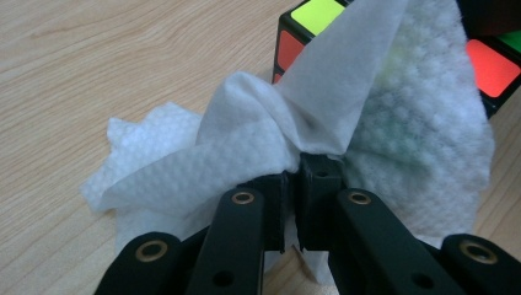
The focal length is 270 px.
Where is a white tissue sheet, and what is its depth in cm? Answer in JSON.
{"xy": [375, 95], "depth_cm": 5.6}
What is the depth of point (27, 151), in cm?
11.3
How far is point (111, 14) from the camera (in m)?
0.147
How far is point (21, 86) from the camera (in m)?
0.126
